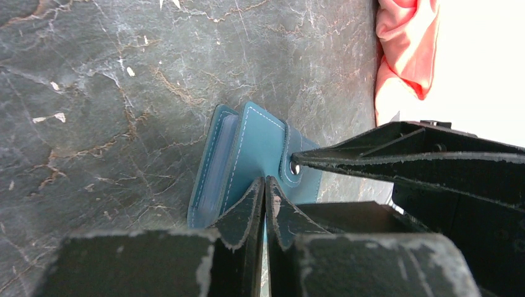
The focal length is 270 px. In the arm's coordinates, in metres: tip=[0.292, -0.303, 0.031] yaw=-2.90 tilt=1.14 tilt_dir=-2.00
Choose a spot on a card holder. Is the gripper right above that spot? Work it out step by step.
Card holder: pixel (257, 149)
Where the gripper would land: (229, 177)
Error right in the image ≈ -0.004 m
Error up in the image ≈ 0.018 m
Image right, in the arm's axes = (cos(yaw), sin(yaw)) = (cos(-2.90), sin(-2.90)) = (-0.971, -0.239)
Image up, in the arm's axes = (-sin(yaw), cos(yaw)) = (0.239, -0.971)
Move = error right * image right + error up * image up = -0.004 * (-0.971, -0.239) + 0.018 * (0.239, -0.971) = (0.008, -0.017) m
Target = tip + move = (0.292, -0.303) + (0.008, -0.017) = (0.300, -0.320) m
Length of the move = sqrt(0.008^2 + (-0.017)^2) = 0.019 m
Lined up (within 0.02 m)? 0.019 < 0.02, so yes
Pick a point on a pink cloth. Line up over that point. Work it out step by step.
Pink cloth: pixel (405, 50)
Where the gripper would land: (229, 177)
Error right in the image ≈ 0.307 m
Error up in the image ≈ 0.134 m
Image right, in the arm's axes = (cos(yaw), sin(yaw)) = (cos(-2.90), sin(-2.90)) = (-0.971, -0.239)
Image up, in the arm's axes = (-sin(yaw), cos(yaw)) = (0.239, -0.971)
Move = error right * image right + error up * image up = 0.307 * (-0.971, -0.239) + 0.134 * (0.239, -0.971) = (-0.266, -0.203) m
Target = tip + move = (0.292, -0.303) + (-0.266, -0.203) = (0.026, -0.506) m
Length of the move = sqrt((-0.266)^2 + (-0.203)^2) = 0.335 m
Lined up to begin with (within 0.02 m)? 0.335 >= 0.02, so no
